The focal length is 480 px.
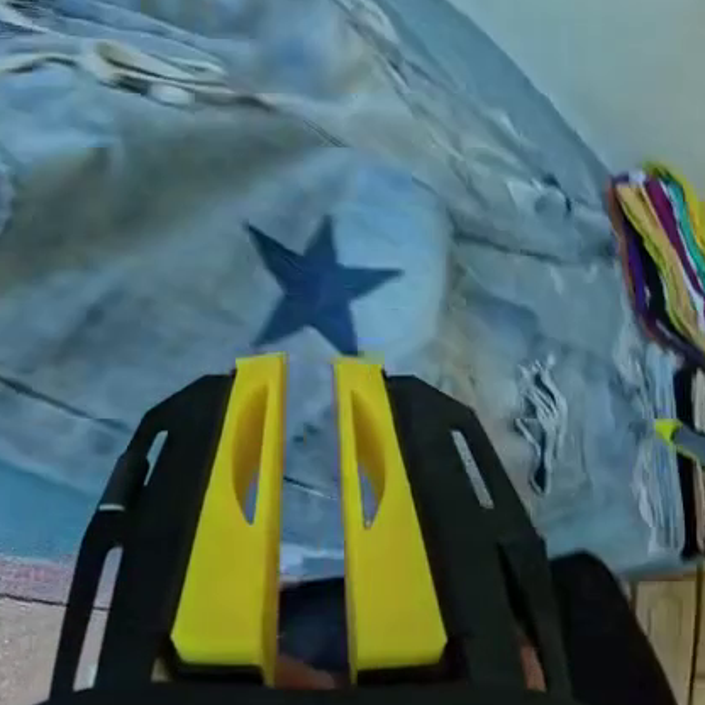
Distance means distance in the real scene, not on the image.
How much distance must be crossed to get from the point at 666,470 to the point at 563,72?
3.381 ft

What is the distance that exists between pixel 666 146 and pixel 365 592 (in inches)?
68.55

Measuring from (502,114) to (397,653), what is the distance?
1034 millimetres

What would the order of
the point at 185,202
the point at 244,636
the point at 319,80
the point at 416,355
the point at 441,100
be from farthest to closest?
the point at 441,100 → the point at 319,80 → the point at 416,355 → the point at 185,202 → the point at 244,636

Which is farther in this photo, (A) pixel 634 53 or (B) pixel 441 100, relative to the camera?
(A) pixel 634 53

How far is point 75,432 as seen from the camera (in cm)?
25.1

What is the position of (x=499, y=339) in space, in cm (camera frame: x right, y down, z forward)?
(18.6, -1.7, 59.0)

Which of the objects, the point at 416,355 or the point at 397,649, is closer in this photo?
the point at 397,649

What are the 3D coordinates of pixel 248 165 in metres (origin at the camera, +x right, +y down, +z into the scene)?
(-0.086, -0.160, 0.382)

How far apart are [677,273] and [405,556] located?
4.164 feet

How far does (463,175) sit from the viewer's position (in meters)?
0.683

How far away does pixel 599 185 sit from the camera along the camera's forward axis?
1.248 metres

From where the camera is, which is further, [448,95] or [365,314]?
[448,95]

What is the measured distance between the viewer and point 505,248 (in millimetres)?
703

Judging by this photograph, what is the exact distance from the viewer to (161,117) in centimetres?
30.0

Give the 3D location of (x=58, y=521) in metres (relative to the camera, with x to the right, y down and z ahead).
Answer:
(-0.178, 0.102, 0.243)

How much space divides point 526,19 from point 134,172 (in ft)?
3.756

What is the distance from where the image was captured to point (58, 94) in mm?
249

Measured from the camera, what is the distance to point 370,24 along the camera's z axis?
2.189 ft

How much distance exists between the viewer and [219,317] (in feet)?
1.104

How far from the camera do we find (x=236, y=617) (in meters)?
0.063

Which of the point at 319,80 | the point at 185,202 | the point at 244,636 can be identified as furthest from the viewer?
the point at 319,80

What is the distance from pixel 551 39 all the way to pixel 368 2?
0.620 m
